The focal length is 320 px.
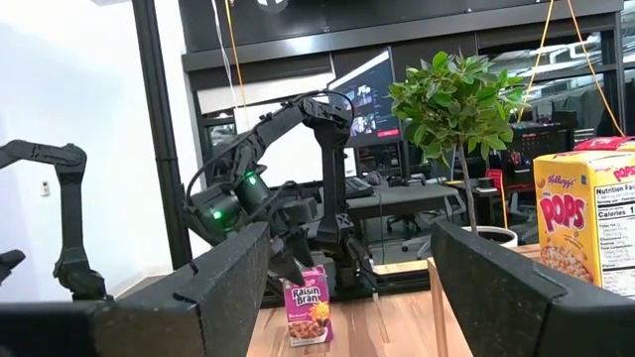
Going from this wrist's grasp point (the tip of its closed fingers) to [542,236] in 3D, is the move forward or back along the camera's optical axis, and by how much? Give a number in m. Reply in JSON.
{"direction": "forward", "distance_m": 0.204}

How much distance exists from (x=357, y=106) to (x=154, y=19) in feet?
2.664

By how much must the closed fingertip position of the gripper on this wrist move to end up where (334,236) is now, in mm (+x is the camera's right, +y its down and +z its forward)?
(15, 102, 563)

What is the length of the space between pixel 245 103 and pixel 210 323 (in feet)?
11.172

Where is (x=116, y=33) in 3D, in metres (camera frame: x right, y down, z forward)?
(-1.773, -1.252, 2.736)

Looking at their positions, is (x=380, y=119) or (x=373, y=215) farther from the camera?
(x=380, y=119)

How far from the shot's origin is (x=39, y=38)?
2197 millimetres

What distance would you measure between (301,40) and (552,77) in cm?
252.3

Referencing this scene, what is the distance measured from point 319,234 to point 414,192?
2.102 feet

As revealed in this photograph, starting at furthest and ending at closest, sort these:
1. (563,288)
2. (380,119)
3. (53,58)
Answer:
(53,58) > (380,119) > (563,288)

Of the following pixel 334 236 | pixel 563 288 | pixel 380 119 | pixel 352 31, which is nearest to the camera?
pixel 563 288

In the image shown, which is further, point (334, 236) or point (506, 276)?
point (334, 236)

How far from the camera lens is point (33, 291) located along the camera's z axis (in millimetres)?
2042

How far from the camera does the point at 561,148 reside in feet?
8.110

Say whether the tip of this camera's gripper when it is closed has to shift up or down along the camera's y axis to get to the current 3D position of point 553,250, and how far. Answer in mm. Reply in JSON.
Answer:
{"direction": "down", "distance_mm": 49}

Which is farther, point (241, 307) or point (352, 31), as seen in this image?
point (352, 31)

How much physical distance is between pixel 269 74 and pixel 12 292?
256.8 centimetres

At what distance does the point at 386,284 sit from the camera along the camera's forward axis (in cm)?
72.4

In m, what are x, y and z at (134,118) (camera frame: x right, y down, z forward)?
(-1.653, -0.530, 2.803)

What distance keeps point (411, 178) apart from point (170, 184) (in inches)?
39.86

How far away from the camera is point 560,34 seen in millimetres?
3113

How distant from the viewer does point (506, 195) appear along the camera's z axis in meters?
2.536

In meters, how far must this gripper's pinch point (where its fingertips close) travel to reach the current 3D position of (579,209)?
0.249

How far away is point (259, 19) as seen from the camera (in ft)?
10.395

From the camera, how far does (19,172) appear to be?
2095mm

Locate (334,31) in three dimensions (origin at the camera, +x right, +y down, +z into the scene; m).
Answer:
(0.118, -1.455, 3.160)

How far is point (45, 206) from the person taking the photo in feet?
7.222
